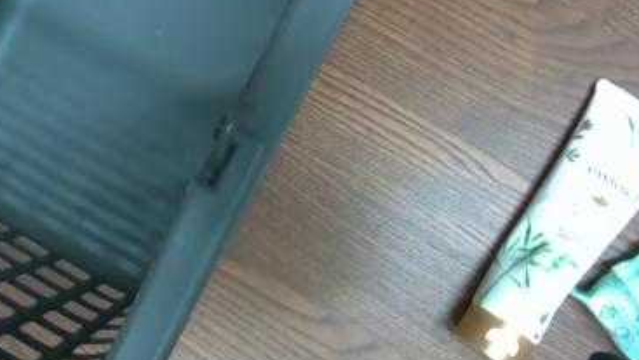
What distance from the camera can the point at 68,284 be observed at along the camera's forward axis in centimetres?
39.2

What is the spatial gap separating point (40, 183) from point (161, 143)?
0.105 m

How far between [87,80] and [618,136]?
1.309 feet

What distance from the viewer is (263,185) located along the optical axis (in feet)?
1.432

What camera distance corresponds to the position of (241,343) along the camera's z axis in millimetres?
433

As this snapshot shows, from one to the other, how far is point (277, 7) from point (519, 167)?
0.219m

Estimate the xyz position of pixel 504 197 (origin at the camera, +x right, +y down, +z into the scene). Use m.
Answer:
(0.135, 0.013, 0.431)

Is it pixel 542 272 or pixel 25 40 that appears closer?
pixel 542 272

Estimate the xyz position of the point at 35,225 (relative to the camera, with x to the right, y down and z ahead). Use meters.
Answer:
(-0.228, 0.036, 0.434)

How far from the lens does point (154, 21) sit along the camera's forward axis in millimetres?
441

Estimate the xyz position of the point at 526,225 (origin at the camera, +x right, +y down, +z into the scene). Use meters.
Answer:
(0.143, 0.032, 0.408)

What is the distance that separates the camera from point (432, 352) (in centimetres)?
42.8

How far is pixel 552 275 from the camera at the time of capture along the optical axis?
1.287 feet

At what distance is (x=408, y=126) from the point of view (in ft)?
1.427

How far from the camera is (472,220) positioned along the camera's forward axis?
43.1cm

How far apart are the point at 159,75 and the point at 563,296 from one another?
0.336m

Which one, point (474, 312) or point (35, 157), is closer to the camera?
point (474, 312)

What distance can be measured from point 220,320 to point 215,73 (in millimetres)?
193

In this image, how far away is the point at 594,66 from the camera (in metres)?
0.433

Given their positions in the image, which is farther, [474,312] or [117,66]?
[117,66]

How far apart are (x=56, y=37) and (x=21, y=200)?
0.136 metres
